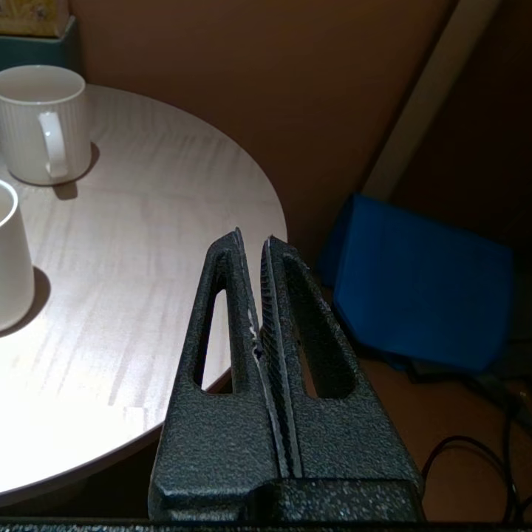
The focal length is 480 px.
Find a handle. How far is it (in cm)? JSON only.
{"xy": [56, 167], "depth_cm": 47.4}
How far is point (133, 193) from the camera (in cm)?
52.3
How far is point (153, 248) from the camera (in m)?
0.459
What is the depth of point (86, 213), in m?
0.489
